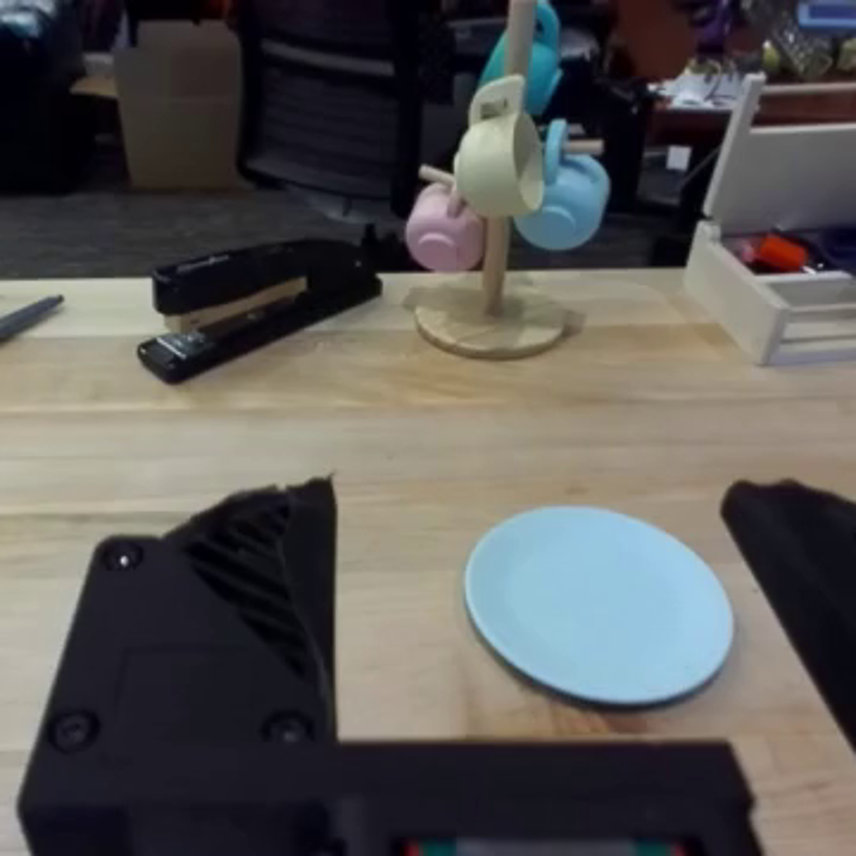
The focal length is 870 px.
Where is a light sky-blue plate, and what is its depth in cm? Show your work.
Pixel: (598, 602)
Endpoints: (468, 562), (728, 648)
Apparent size = √((728 - 468)² + (648 - 562)²) = 274 px
Actual size ≈ 11.3 cm
Distance = focal length · actual size / apparent size = 870 · 11.3 / 274 = 35.9 cm
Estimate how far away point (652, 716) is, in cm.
34.2
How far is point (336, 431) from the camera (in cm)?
49.7
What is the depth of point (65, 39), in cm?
301.0
